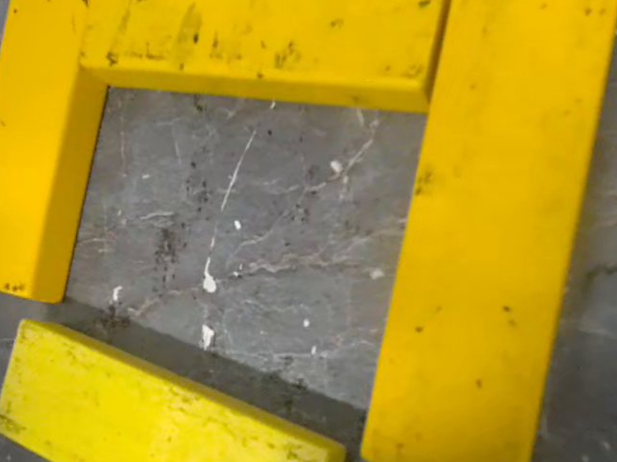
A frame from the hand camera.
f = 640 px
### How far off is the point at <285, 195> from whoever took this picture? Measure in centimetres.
15.3

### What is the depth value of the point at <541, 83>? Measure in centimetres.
12.3

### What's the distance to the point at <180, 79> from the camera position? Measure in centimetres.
15.6

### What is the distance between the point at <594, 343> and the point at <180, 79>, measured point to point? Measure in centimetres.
10.5

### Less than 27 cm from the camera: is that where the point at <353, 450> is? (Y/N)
Y

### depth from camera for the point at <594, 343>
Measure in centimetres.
12.5

